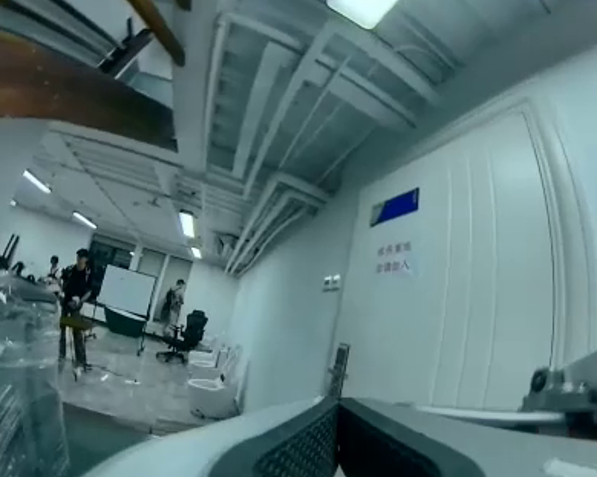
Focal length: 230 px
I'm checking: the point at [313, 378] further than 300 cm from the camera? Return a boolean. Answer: false
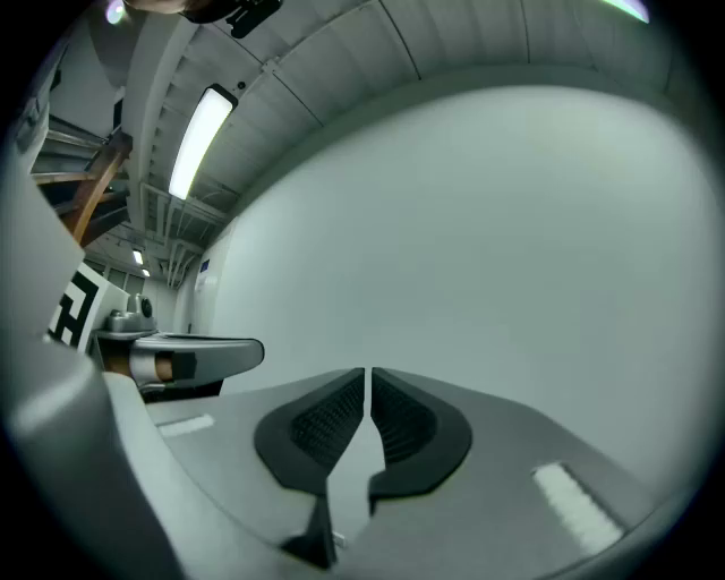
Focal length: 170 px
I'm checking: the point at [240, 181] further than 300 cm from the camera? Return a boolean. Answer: false
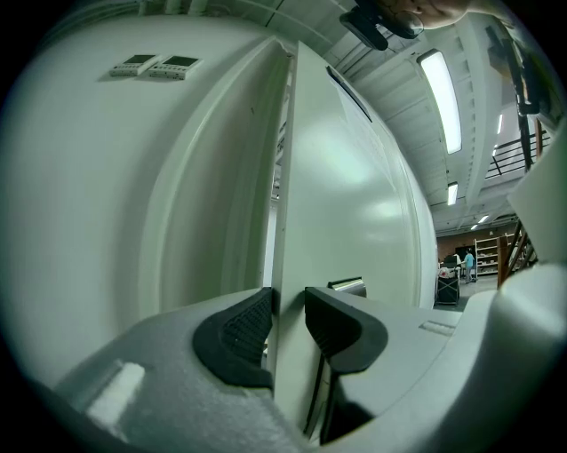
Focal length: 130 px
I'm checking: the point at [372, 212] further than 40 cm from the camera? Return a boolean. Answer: false
